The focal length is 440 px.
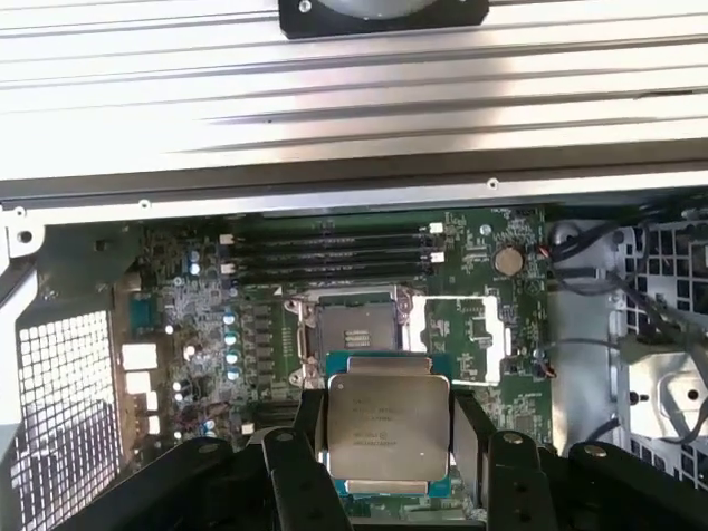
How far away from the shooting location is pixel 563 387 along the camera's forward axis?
0.345 meters

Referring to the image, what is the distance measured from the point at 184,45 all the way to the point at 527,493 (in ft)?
0.604

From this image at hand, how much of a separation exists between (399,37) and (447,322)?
211 mm

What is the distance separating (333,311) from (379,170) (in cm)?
16.9

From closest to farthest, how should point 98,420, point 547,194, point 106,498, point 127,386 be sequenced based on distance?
point 106,498 < point 547,194 < point 98,420 < point 127,386

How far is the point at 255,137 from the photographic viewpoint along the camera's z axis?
6.78 inches

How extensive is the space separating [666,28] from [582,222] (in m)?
0.188

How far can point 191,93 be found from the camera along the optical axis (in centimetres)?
17.1

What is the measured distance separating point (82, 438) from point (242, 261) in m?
0.146

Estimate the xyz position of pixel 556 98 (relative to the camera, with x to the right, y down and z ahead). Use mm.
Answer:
(80, -66, 173)

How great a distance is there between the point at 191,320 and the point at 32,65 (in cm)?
19.6

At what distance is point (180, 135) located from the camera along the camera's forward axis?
172 mm

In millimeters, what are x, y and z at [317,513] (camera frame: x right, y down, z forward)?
(-7, 45, 79)

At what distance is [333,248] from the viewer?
0.324 metres

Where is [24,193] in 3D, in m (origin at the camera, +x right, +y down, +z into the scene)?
(-0.131, -0.029, 0.173)

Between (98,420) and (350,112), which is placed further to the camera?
(98,420)

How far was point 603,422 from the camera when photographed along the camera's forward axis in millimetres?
345

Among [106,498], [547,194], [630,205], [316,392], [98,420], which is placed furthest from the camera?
[630,205]

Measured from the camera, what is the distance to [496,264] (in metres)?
0.323

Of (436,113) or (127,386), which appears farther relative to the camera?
(127,386)

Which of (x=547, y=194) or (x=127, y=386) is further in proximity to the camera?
(x=127, y=386)

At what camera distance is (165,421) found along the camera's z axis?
32.0cm

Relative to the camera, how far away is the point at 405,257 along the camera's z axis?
1.058 ft
